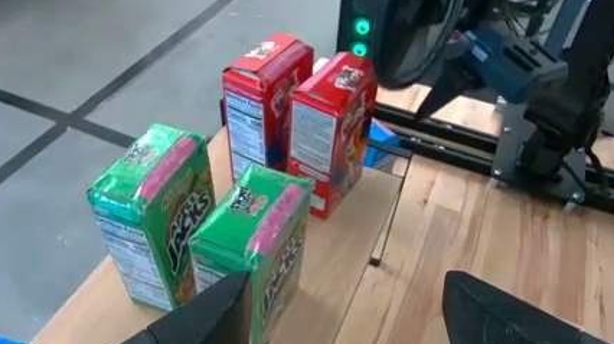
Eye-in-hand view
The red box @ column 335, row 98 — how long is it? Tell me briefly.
Roughly 0.137 meters at its longest.
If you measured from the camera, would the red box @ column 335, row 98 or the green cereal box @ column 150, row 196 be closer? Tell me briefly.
the green cereal box
